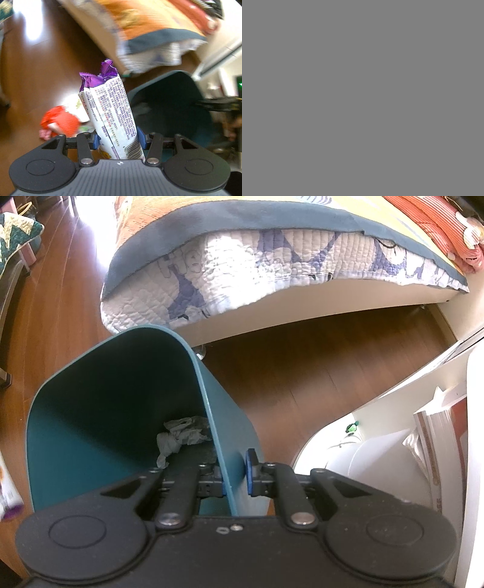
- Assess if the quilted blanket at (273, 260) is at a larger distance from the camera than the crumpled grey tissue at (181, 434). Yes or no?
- no
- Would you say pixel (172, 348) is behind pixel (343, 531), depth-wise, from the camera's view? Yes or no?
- yes
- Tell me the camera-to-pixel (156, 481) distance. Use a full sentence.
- In this image, the depth of pixel (156, 481) is roughly 78 millimetres.
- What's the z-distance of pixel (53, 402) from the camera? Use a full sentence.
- Seen from the camera, pixel (53, 402) lies at a depth of 158 millimetres.
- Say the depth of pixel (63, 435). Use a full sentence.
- Pixel (63, 435) has a depth from the camera of 177 millimetres.
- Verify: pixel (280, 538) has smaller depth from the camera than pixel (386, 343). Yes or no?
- yes
